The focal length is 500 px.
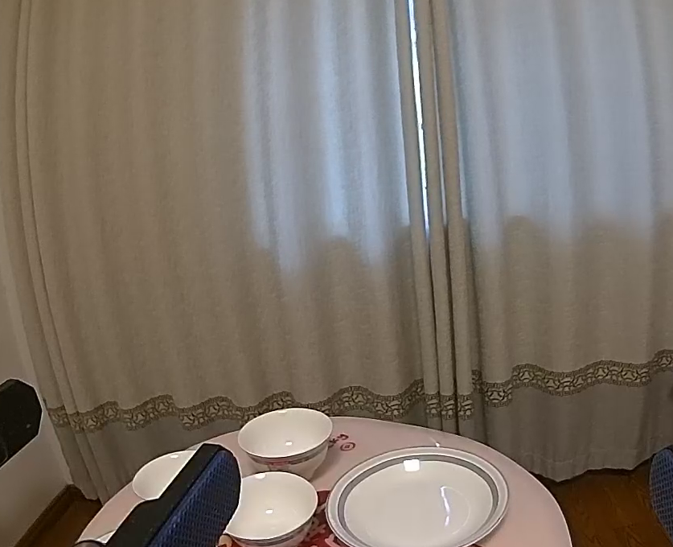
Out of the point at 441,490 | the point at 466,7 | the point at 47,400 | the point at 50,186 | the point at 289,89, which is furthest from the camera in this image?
the point at 47,400

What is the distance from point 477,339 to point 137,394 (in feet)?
3.53

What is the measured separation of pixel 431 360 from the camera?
1285mm

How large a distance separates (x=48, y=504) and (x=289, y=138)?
65.93 inches

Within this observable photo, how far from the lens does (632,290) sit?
118.8cm

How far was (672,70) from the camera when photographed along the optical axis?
3.373ft

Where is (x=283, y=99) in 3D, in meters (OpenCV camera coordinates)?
(-0.149, -0.444, 1.224)

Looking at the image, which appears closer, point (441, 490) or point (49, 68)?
point (441, 490)

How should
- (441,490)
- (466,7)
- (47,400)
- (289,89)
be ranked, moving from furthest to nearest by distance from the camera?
1. (47,400)
2. (289,89)
3. (466,7)
4. (441,490)

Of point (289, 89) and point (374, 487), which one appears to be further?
point (289, 89)

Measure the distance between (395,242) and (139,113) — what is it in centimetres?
81.1

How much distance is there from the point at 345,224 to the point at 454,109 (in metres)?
0.40

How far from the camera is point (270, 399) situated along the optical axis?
1.42 m

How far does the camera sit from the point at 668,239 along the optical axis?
3.738 ft

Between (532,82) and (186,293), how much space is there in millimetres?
1085

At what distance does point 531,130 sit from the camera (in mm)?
1144

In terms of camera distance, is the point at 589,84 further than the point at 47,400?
No

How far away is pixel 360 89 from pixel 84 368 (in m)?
1.22

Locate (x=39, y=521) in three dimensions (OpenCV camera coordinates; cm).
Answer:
(-123.4, 91.4, 152.8)

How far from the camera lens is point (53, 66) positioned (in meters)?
1.28

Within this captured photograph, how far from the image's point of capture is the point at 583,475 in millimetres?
1415

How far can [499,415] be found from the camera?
1.32 m

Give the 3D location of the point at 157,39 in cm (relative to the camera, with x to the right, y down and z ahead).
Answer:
(-53.4, -65.2, 123.4)
